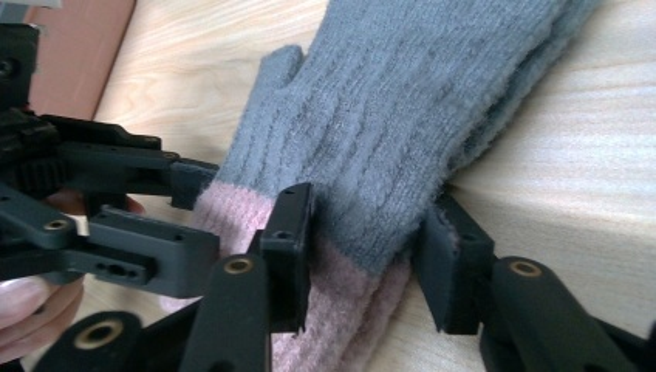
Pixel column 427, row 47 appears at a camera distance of 9.5 centimeters.
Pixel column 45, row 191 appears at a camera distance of 14.7 centimeters.
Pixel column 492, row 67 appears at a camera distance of 8.0 centimeters.
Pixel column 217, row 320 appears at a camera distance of 5.1 centimeters.
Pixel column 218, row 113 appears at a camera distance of 20.6 centimeters.
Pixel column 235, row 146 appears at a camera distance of 13.4 centimeters.
